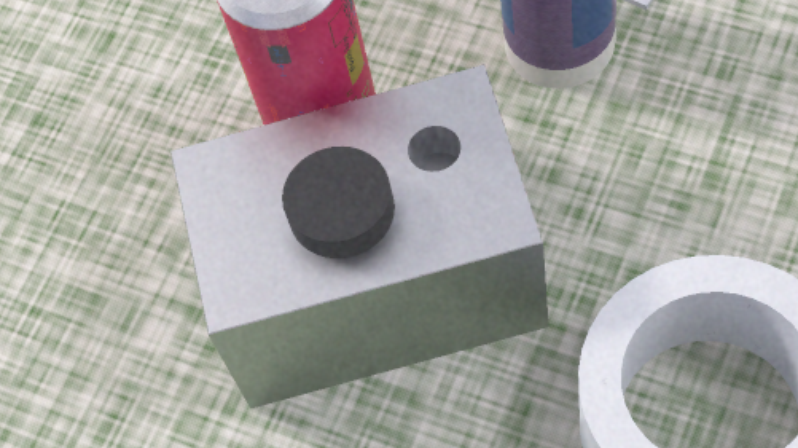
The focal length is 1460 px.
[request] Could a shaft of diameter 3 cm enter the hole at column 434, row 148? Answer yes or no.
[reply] no
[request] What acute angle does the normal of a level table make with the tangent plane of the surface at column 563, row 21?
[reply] 0°
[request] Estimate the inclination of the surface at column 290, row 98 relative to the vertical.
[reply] 0°
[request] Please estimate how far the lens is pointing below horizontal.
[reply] 60°
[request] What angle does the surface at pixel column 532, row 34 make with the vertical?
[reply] 0°
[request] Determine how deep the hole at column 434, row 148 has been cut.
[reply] 2 cm
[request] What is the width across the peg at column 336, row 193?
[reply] 4 cm
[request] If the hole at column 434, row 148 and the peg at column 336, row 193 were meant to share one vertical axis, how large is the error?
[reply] 5 cm
